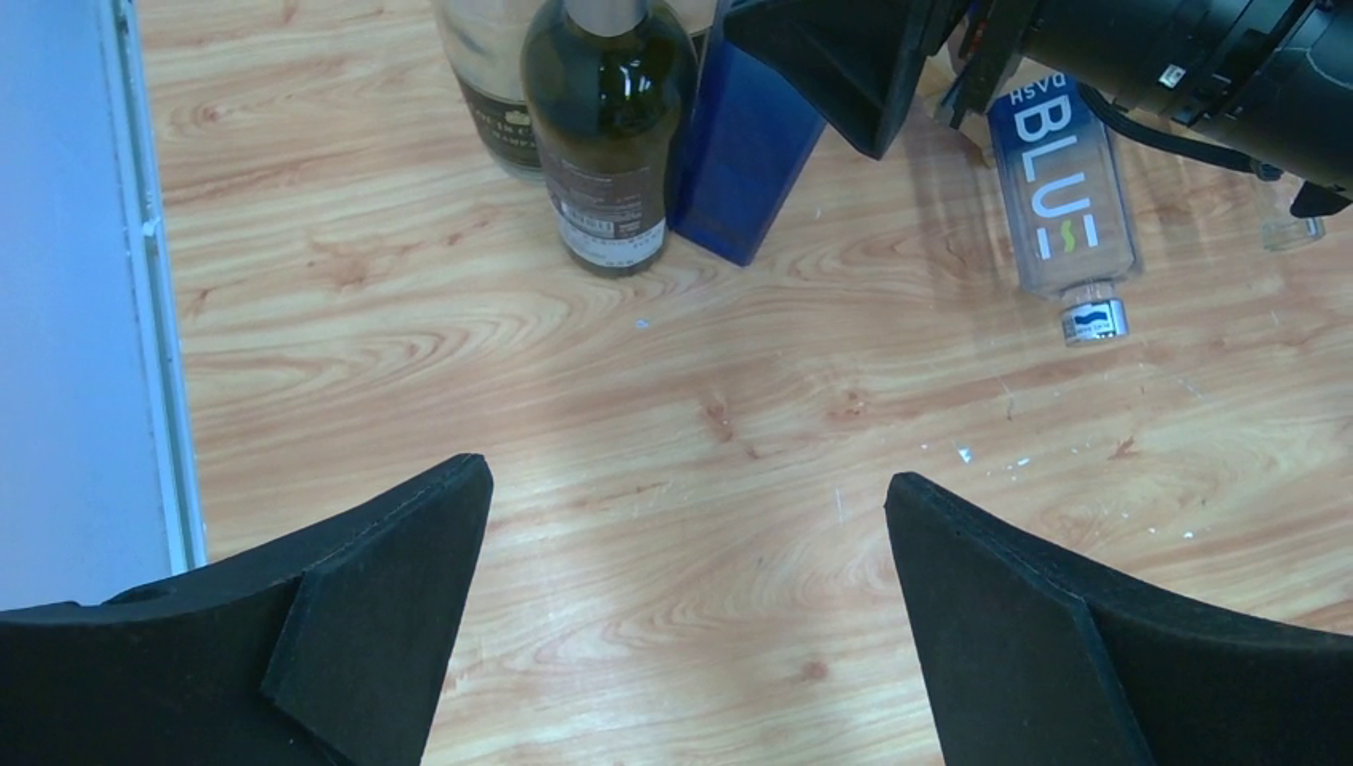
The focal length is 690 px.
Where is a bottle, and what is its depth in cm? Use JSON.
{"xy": [608, 51], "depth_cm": 25.4}
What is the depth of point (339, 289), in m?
0.442
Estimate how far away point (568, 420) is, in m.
0.443
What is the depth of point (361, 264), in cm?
44.6
